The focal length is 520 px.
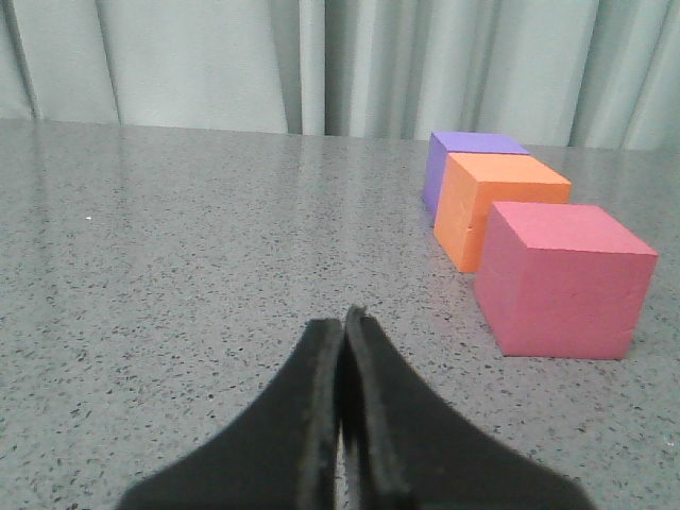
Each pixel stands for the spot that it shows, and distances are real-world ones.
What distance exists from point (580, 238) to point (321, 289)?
139 millimetres

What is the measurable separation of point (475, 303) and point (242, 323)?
130 millimetres

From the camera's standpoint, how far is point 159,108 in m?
0.618

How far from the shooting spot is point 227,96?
61.2 cm

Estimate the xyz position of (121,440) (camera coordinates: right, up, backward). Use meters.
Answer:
(-0.081, -0.077, -0.195)

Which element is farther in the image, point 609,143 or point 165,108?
point 609,143

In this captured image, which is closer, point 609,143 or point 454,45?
point 454,45

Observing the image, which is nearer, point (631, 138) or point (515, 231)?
point (515, 231)

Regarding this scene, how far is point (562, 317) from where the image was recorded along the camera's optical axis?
245 mm

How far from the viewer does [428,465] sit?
0.204ft

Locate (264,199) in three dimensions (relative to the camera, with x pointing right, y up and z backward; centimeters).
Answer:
(-6.3, 2.6, -42.7)

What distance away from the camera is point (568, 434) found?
0.690 ft

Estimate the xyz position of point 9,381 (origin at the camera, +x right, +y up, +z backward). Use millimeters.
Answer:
(-138, -63, -218)

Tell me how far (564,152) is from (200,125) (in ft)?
1.435

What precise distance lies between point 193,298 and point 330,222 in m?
0.136

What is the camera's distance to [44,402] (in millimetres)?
210

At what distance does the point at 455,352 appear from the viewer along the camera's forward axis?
253 mm

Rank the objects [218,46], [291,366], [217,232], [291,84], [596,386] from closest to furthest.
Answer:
[291,366] → [596,386] → [217,232] → [218,46] → [291,84]

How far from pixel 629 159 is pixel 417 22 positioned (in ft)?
0.969

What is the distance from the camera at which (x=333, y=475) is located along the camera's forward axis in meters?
0.075

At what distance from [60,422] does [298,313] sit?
0.385ft

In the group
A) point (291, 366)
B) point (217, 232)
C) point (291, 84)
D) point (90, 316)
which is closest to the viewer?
point (291, 366)

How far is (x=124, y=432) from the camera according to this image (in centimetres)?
19.8
